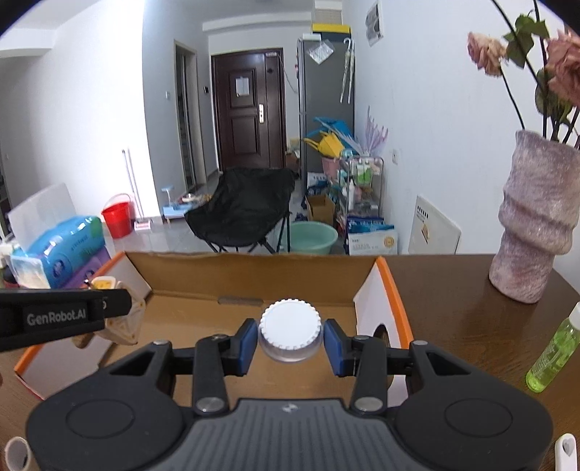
Subtracting the depth of the tissue packs at 62,254 from that of the surface at 486,285 gives 0.1 metres.
From the lens, the dark door at 248,109 is about 3.8 metres away.
Along the camera's viewing axis, the surface at 231,79 is 3.5 metres out.
The Euclidean distance from the tissue packs at 62,254 to the surface at 304,59 measures 2.7 metres.
Going straight from the dark door at 248,109 to the surface at 486,285 covers 4.4 metres.
Looking through the camera, the surface at 304,59 is about 2.1 metres away.
The depth at the surface at 306,158 is 2.6 metres.
